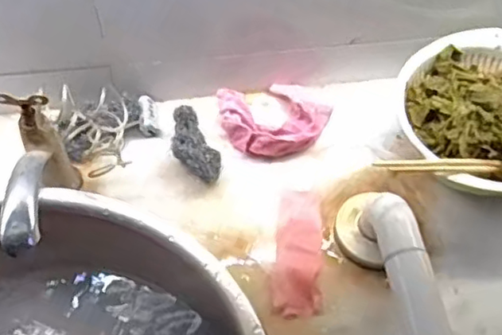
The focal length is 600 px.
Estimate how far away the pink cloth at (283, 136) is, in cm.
62.3
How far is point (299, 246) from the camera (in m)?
0.543
